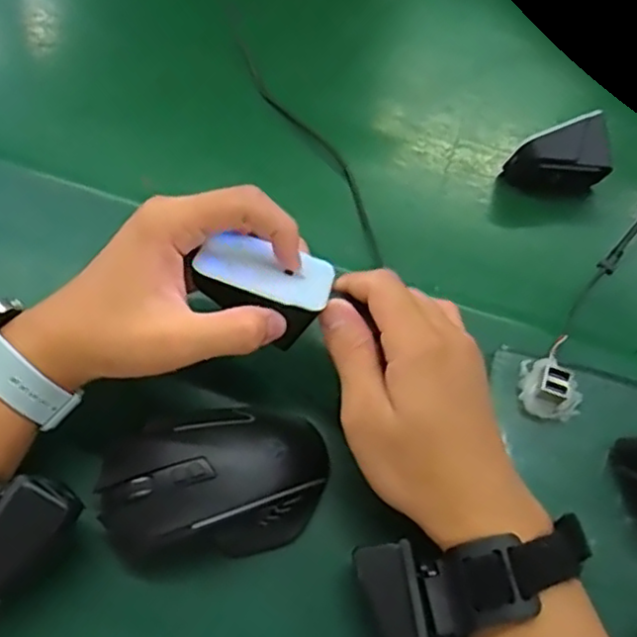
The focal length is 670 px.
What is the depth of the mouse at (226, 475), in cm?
34.9
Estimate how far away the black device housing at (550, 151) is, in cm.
47.1
